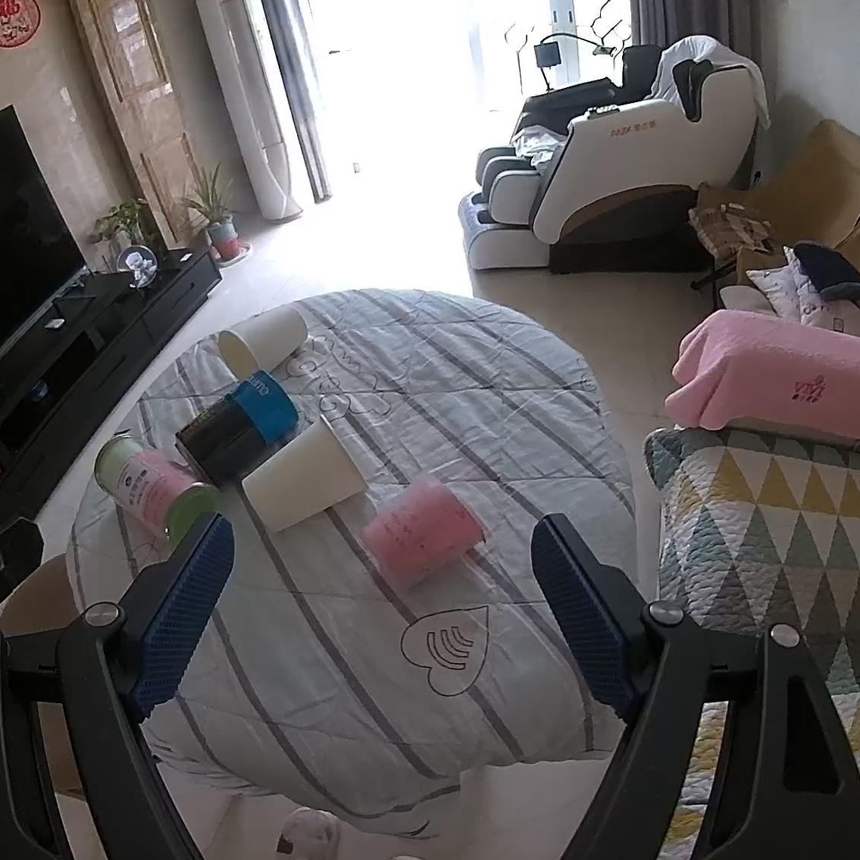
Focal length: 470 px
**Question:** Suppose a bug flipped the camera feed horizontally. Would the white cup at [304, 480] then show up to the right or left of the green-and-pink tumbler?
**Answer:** Left.

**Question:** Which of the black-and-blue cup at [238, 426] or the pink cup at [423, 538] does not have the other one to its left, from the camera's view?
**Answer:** The black-and-blue cup.

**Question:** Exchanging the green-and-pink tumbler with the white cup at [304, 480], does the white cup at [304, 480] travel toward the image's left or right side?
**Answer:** Left.

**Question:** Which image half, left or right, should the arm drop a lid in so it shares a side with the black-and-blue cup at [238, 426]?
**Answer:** Left.

